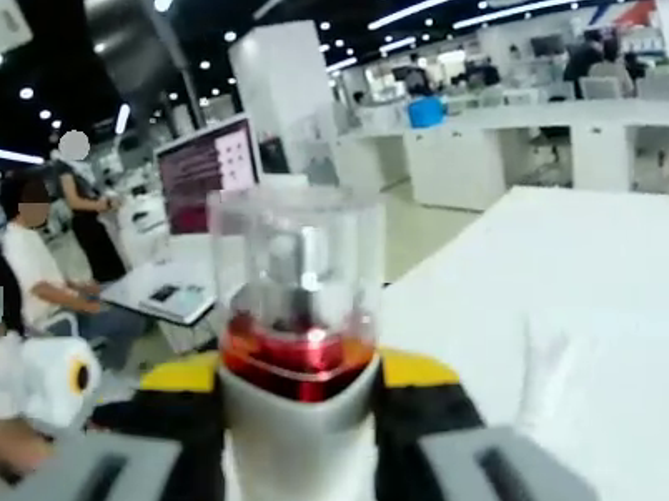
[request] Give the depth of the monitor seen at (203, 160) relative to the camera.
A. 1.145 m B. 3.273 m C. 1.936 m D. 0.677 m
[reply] D
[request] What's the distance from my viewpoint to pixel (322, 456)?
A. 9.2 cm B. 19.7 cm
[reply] A
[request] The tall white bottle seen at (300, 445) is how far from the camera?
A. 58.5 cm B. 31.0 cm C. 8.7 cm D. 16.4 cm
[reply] C
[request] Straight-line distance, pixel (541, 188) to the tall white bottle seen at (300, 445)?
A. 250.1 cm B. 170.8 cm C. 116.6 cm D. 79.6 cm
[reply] C
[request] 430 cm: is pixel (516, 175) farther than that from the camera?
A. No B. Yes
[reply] A
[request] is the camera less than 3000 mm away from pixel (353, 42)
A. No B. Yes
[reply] A
